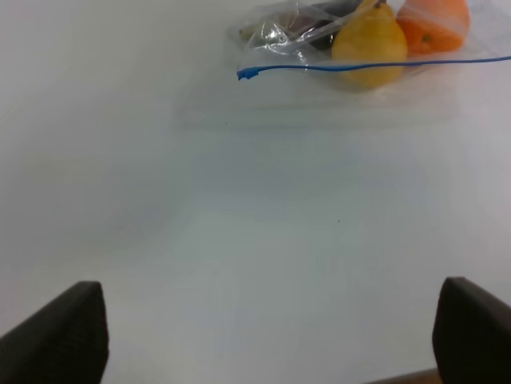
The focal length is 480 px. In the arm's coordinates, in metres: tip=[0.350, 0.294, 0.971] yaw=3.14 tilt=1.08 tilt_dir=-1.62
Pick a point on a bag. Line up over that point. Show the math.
Bag: pixel (350, 41)
Where the gripper would land: below the image
Gap right in the image ≈ 0.108 m
Gap up in the image ≈ 0.379 m
Image right, in the arm's axes = (cos(yaw), sin(yaw)) = (cos(3.14), sin(3.14)) = (-1.000, 0.002)
Image up, in the arm's axes = (-sin(yaw), cos(yaw)) = (-0.002, -1.000)
Move = gap right * image right + gap up * image up = 0.108 * (-1.000, 0.002) + 0.379 * (-0.002, -1.000) = (-0.109, -0.379) m
Goal = tip + move = (0.350, 0.294) + (-0.109, -0.379) = (0.241, -0.085) m
Length of the move = sqrt((-0.109)^2 + (-0.379)^2) = 0.394 m
Lined up before moving (within 0.02 m)? 0.394 >= 0.02, so no
